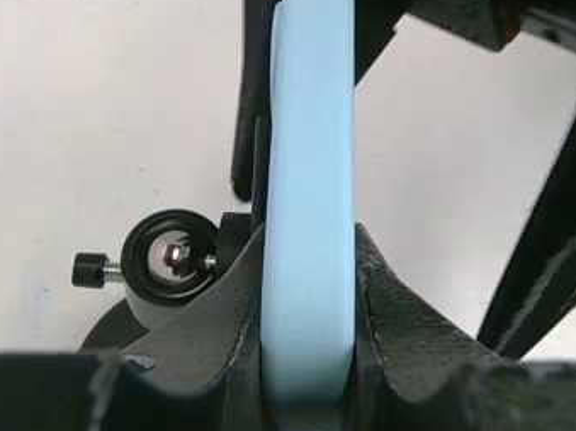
What distance separates pixel [112, 97] from the camera? In centimeters, please.

39.0

Find the depth of pixel [463, 133]. In centimeters, please.

39.0

Estimate, in the real 3D scene, the distance from pixel [112, 97] to pixel [301, 284]. In centimeters, please.

32.4

How far into the scene is pixel [128, 401], counting from the camera? In centimeters, please.

4.1

